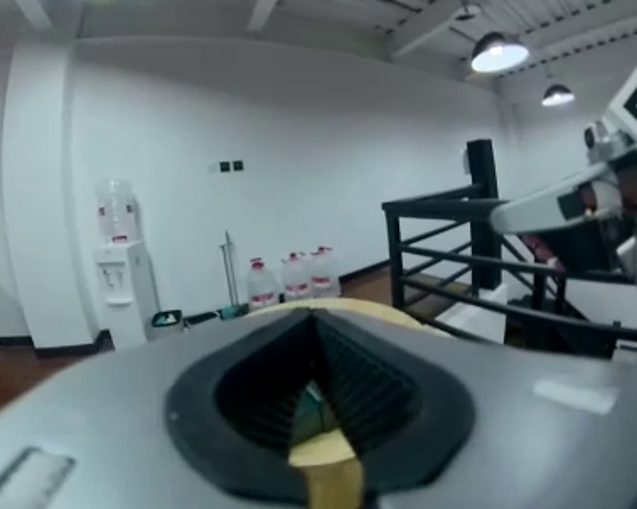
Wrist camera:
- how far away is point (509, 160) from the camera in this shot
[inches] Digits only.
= 178.5
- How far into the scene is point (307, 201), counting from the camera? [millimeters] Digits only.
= 2368
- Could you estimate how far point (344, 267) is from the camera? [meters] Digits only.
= 2.708
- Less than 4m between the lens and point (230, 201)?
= yes
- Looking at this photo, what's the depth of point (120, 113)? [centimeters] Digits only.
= 142.7
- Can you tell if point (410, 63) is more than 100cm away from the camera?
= yes
